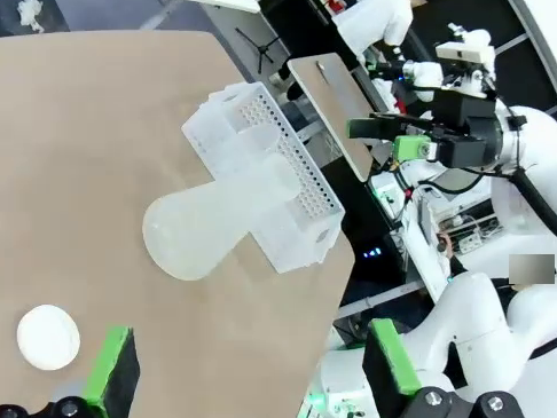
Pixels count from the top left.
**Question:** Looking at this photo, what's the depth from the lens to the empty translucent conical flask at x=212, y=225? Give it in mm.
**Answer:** 399 millimeters

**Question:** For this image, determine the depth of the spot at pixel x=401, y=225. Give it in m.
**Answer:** 1.822 meters

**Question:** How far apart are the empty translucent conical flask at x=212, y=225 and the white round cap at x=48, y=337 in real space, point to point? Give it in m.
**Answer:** 0.187 meters

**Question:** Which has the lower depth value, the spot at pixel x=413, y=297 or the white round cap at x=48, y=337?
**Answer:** the white round cap at x=48, y=337

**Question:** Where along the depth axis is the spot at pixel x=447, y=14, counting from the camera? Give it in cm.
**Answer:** 368.0 centimeters

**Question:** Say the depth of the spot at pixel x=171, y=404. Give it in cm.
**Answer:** 35.5 centimeters

